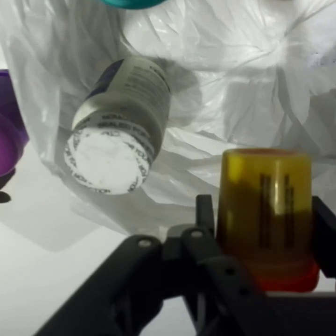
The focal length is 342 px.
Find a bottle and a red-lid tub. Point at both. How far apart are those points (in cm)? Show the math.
Bottle: pixel (124, 121), depth ≈ 15.3 cm
Red-lid tub: pixel (264, 204), depth ≈ 14.5 cm
Gap in the image plane ≈ 7.1 cm
Depth gap = 15.3 - 14.5 = 0.8 cm
Total distance = √(gap in the image plane² + depth gap²) = √(7.1² + 0.8²) = 7.1 cm
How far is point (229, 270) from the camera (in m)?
0.10
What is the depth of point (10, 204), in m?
0.30
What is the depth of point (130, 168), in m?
0.16
